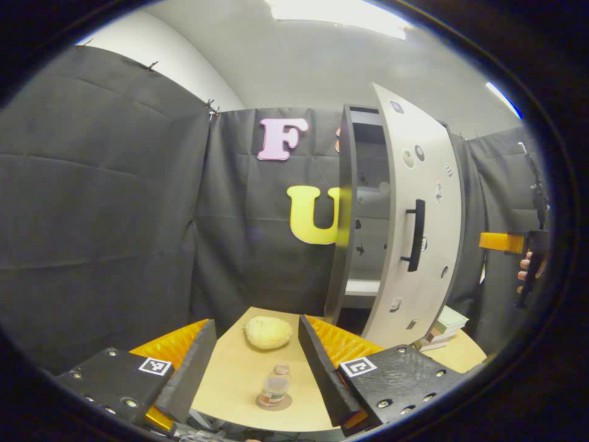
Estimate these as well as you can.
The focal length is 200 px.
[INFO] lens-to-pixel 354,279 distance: 70 cm
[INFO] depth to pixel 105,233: 51 cm
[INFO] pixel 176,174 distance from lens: 91 cm
